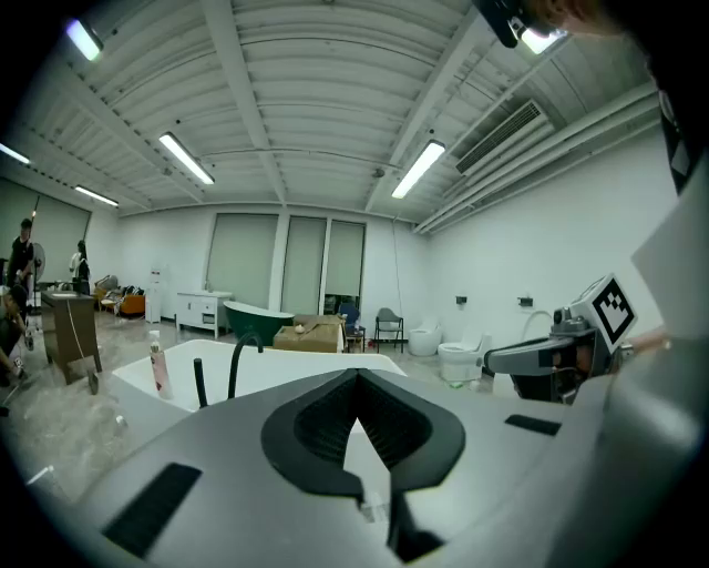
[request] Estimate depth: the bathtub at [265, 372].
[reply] Maybe 79.2 cm.
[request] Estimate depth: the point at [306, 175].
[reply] Maybe 254.3 cm.
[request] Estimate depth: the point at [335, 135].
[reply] Maybe 169.0 cm.
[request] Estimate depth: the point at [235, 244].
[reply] Maybe 313.5 cm.
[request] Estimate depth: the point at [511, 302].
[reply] Maybe 172.5 cm.
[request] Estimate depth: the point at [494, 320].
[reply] Maybe 195.2 cm.
